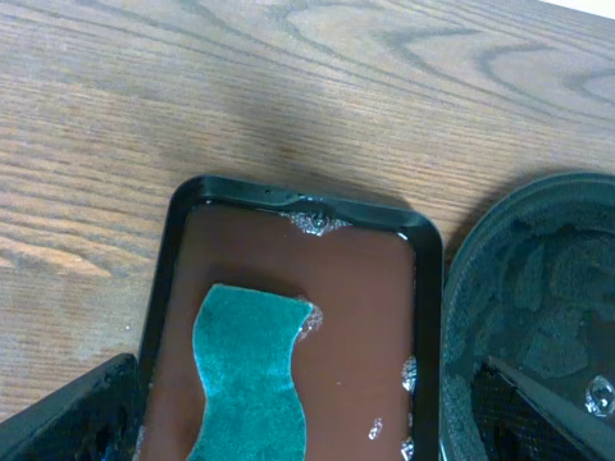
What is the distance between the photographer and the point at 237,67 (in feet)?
1.140

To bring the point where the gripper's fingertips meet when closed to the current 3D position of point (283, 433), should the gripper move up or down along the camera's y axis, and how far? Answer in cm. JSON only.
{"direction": "down", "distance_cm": 8.7}

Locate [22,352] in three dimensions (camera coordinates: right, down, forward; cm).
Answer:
(-17.8, 7.6, 25.7)

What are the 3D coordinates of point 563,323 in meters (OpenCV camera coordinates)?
(0.209, 0.076, 0.336)

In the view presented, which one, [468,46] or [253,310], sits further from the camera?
[468,46]

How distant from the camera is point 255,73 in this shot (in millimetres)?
349

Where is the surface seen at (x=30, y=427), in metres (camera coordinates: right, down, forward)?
(-0.041, 0.029, 0.061)

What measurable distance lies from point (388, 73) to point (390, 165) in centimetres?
9.3

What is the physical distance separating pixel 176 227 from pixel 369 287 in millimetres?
143

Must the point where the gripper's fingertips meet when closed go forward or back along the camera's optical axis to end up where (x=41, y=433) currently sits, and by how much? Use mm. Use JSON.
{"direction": "back", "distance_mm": 34}

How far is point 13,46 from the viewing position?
1.028ft

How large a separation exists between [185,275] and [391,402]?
0.166 m

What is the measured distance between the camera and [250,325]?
26.1 cm

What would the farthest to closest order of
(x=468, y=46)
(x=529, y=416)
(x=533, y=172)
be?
(x=468, y=46), (x=533, y=172), (x=529, y=416)

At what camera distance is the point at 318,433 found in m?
0.272

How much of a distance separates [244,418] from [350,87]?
0.902 feet

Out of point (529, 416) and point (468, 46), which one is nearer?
point (529, 416)

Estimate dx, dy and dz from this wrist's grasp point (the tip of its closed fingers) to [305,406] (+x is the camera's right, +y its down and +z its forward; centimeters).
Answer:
(0.0, 8.3, 18.0)

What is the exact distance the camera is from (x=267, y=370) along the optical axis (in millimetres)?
256

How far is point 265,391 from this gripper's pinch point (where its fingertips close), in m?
0.171

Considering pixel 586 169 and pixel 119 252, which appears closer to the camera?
pixel 119 252

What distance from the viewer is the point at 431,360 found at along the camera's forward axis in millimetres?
279

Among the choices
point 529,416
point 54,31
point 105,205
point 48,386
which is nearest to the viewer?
point 529,416

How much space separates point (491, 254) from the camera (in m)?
0.339

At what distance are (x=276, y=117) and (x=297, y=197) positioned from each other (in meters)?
0.090

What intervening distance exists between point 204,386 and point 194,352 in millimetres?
26

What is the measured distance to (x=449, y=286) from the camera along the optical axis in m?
0.321
